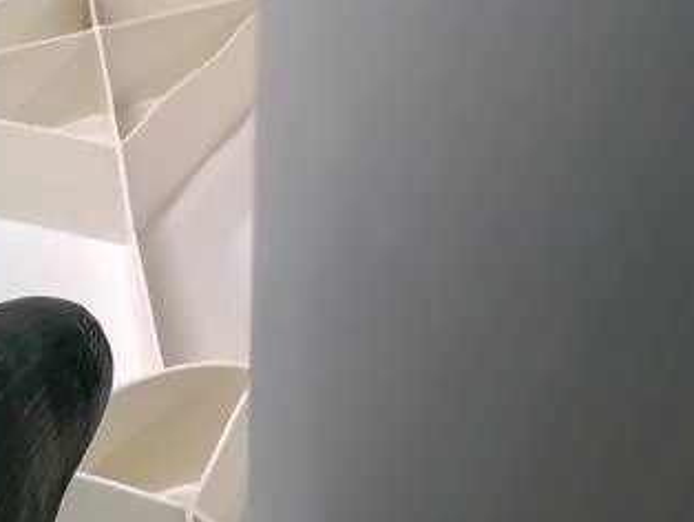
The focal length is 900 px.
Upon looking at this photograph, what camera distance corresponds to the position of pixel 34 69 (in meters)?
0.34

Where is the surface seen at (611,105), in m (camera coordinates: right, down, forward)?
(0.014, -0.008, 0.048)

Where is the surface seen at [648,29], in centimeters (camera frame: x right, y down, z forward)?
(1.5, -1.2, 4.6)

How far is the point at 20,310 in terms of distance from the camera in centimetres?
8.6

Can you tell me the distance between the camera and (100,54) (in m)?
0.36

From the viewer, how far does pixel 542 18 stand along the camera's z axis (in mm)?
47

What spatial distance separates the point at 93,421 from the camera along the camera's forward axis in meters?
0.09

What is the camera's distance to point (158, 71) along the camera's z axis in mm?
374

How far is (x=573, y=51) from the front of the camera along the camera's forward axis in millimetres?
47

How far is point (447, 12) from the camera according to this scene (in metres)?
0.05

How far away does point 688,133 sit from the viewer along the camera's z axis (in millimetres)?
48
